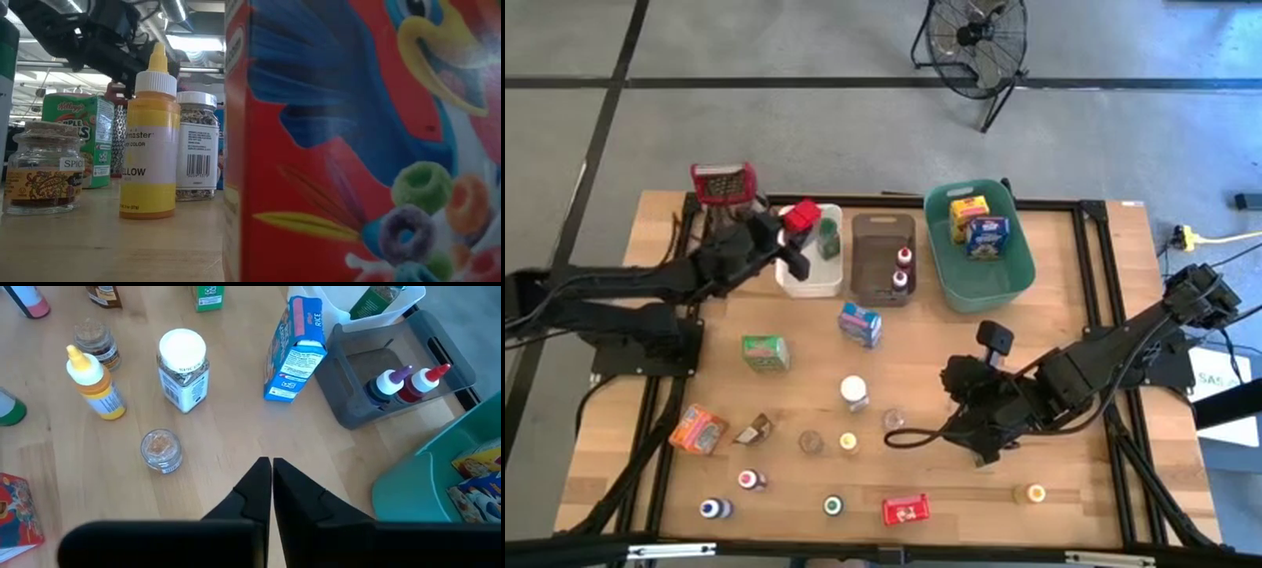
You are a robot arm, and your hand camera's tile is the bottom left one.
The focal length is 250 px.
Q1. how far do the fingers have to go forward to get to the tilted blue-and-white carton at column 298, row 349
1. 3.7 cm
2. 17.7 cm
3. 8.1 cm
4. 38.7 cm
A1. 2

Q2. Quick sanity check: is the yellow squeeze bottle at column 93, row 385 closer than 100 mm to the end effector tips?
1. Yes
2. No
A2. 2

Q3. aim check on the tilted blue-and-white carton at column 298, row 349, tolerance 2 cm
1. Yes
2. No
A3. 2

